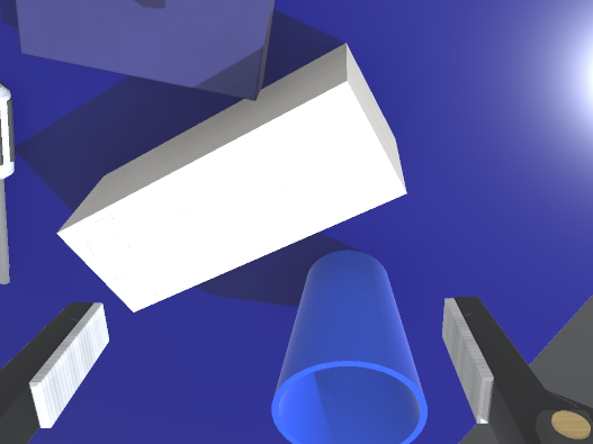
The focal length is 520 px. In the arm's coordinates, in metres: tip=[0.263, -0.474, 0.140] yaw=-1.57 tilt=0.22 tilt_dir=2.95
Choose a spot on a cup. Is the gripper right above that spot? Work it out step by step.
Cup: pixel (349, 335)
Where the gripper would land: (303, 135)
Offset right in the picture ~ 0.018 m
Offset up in the picture ~ -0.081 m
Picture right, in the arm's axes = (cos(yaw), sin(yaw)) = (cos(-1.57), sin(-1.57)) = (0.001, -1.000)
Picture up, in the arm's axes = (-sin(yaw), cos(yaw)) = (1.000, 0.001)
Move = offset right * picture right + offset up * picture up = 0.018 * (0.001, -1.000) + (-0.081) * (1.000, 0.001) = (-0.081, -0.018) m
New position = tip + move = (0.263, -0.474) + (-0.081, -0.018) = (0.182, -0.492) m
Distance to move = sqrt((-0.081)**2 + (-0.018)**2) = 0.083 m
Lined up (within 0.02 m)? 0.083 >= 0.02, so no
